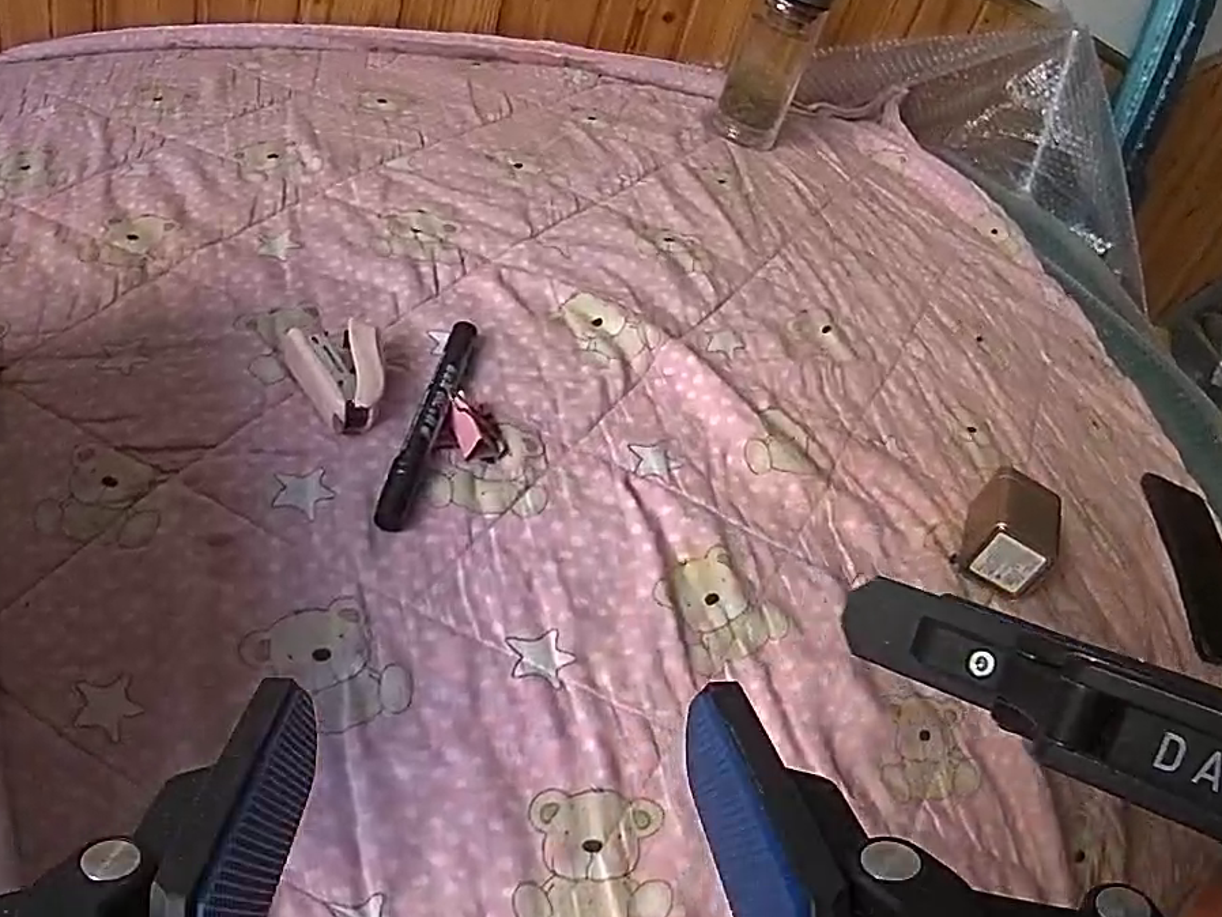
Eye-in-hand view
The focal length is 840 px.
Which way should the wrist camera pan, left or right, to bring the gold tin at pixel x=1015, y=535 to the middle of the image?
right
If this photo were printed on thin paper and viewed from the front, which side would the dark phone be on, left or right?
right
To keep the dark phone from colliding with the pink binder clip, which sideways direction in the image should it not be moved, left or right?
left
